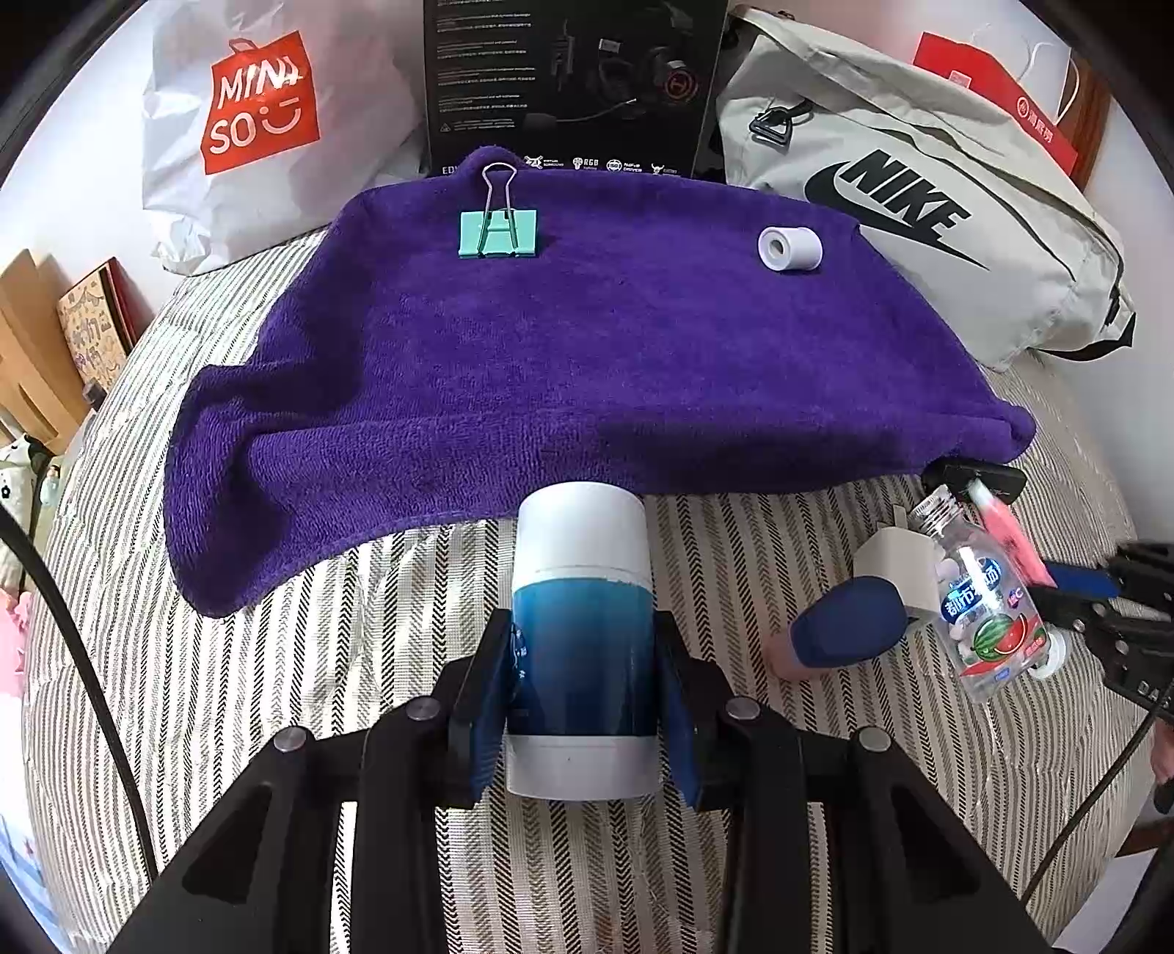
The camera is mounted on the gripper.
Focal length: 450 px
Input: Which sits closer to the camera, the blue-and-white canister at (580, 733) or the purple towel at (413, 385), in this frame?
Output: The blue-and-white canister.
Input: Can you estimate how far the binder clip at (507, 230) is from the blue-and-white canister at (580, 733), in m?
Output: 0.231 m.
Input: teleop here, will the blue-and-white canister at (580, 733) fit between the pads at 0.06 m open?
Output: Yes.
